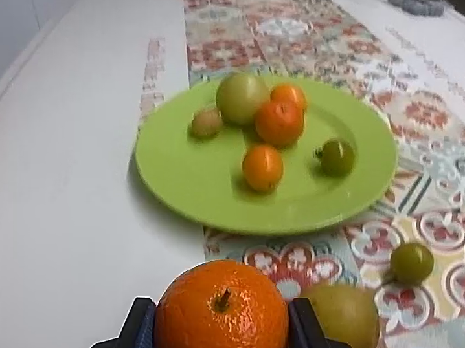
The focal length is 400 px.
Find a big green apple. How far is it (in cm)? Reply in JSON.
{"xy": [240, 97], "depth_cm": 34.0}
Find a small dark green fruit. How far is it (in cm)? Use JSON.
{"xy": [337, 156], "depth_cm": 29.9}
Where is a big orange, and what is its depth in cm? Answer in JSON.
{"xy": [223, 328], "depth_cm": 9.9}
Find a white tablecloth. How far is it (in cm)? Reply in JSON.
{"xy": [57, 181], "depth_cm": 34.0}
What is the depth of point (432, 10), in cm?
63.6
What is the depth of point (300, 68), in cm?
46.5
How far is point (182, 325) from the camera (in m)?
0.10
